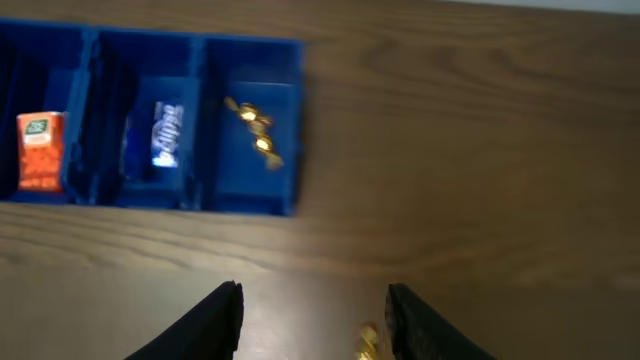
<question>Gripper aimed at the gold candy located at (258,121), within 5 cm?
[A] Yes
[B] No</question>
<answer>B</answer>
<question>What distance is the blue tray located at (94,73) from the robot's fingertips?
[A] 61.3 cm
[B] 31.6 cm</question>
<answer>B</answer>
<question>Left/right offset of the blue packet located at (167,116) with respect to the end effector?
[A] left 16.4 cm
[B] right 16.4 cm</question>
<answer>A</answer>
<question>Given the gripper's current pointing direction, how far ahead of the fingertips is the gold candy located at (258,121)?
[A] 28.7 cm
[B] 13.5 cm</question>
<answer>A</answer>
